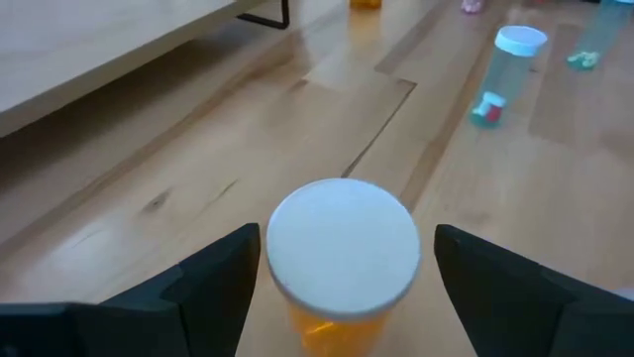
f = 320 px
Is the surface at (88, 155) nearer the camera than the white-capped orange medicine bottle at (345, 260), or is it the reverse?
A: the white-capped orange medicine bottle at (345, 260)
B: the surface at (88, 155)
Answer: A
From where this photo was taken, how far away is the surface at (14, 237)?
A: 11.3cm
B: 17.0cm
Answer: B
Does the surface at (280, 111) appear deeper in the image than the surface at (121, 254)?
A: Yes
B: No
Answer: A
